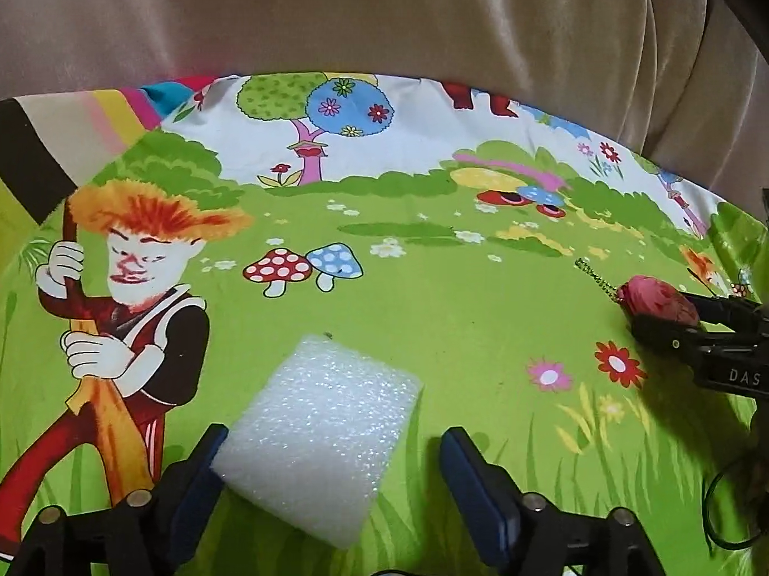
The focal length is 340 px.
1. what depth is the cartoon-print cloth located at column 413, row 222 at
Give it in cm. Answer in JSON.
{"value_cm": 22.1}
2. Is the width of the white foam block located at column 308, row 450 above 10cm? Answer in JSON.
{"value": false}
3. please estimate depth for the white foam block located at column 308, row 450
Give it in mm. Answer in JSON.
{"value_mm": 107}
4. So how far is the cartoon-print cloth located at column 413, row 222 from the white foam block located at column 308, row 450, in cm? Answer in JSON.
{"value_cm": 17.4}
